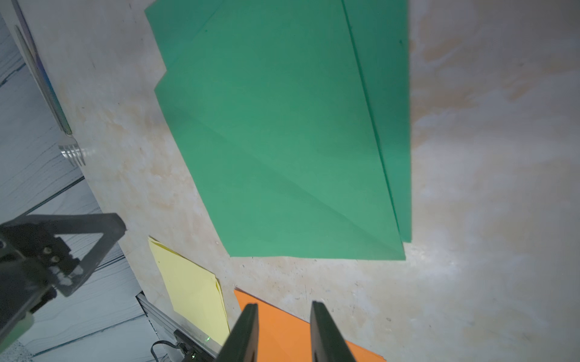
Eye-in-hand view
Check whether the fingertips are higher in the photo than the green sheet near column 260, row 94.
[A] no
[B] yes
[A]

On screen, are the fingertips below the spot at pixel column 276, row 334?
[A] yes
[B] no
[B]

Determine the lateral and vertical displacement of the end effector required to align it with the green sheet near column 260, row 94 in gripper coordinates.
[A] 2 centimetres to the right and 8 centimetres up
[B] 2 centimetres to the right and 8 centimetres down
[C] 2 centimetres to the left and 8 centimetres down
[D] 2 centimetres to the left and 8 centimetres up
[D]

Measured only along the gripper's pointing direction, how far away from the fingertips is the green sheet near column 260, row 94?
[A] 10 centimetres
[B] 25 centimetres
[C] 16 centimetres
[A]

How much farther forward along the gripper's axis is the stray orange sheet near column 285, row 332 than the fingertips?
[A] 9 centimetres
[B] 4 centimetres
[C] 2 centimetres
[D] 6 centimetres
[A]

